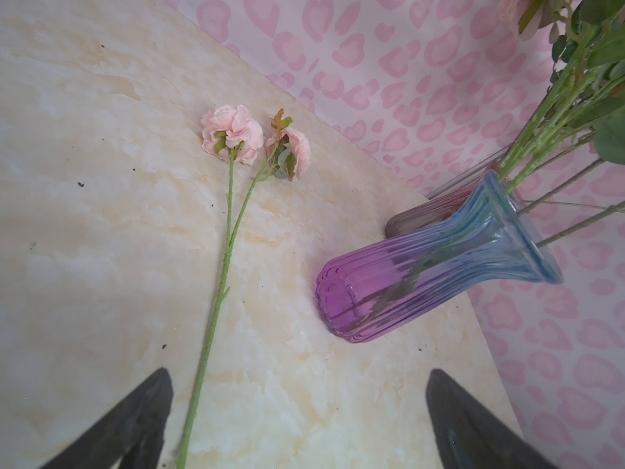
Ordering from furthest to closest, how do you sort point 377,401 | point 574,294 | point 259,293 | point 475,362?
1. point 574,294
2. point 475,362
3. point 377,401
4. point 259,293

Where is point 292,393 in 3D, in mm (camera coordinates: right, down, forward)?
(-21, 149, 262)

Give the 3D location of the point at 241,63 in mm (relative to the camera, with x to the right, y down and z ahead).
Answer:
(-131, -291, 469)

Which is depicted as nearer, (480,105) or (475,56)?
(475,56)

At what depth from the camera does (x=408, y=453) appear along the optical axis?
33.6 centimetres

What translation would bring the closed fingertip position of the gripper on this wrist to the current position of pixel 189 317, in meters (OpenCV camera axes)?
(-0.102, 0.018, 0.131)

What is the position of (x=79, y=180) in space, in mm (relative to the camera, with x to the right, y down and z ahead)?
(-198, -42, 209)

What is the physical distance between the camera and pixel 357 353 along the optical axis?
35.0cm

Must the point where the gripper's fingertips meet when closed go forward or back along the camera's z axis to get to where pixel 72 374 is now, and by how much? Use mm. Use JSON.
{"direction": "forward", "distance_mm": 66}

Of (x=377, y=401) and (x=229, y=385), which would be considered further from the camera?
(x=377, y=401)

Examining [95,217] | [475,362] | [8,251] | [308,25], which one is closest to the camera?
[8,251]

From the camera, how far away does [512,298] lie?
0.724 metres

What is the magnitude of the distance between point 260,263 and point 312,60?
428 millimetres

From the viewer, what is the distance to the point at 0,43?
0.693 ft

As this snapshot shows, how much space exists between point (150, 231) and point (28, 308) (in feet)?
0.308

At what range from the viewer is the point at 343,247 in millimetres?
434

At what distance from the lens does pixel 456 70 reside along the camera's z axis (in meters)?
0.594

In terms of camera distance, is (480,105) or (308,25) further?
(480,105)

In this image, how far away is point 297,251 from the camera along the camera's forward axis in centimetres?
35.4

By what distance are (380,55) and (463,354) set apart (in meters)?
0.597

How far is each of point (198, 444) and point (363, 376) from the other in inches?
8.26

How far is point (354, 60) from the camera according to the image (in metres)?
0.543

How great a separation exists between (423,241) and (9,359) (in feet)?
1.049

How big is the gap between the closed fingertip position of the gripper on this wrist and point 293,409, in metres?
0.195

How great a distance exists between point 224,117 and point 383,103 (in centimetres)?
45.2

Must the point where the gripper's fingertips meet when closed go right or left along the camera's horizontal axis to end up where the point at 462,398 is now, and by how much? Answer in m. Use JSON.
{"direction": "right", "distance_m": 0.050}

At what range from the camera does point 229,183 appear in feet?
1.059
